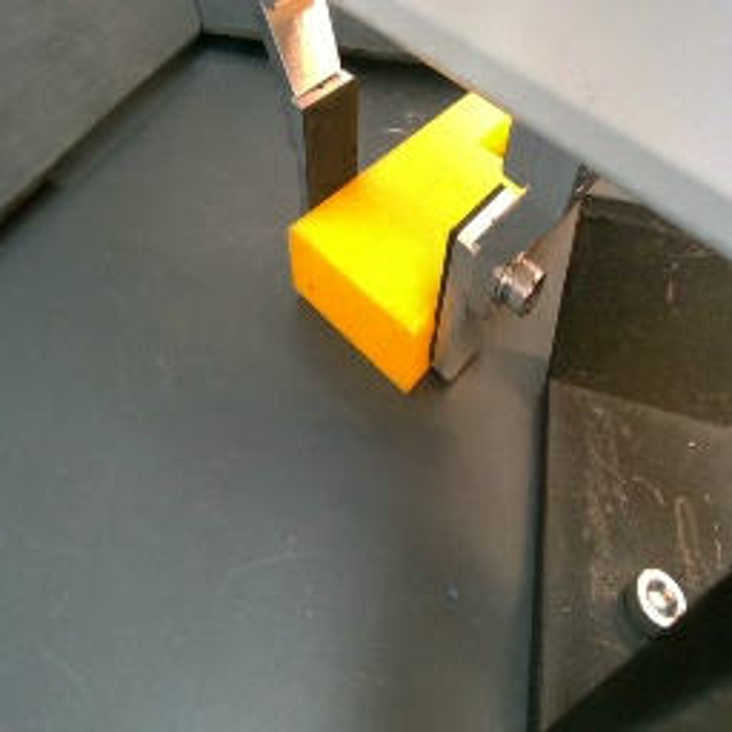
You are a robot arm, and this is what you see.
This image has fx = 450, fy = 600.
Tell me the distance from the viewpoint to pixel x=633, y=450.
=> 116mm
how far away is pixel x=124, y=30 from the camera in this shot
=> 224mm
how far away is pixel x=619, y=590 from the camera in this shot
=> 98mm
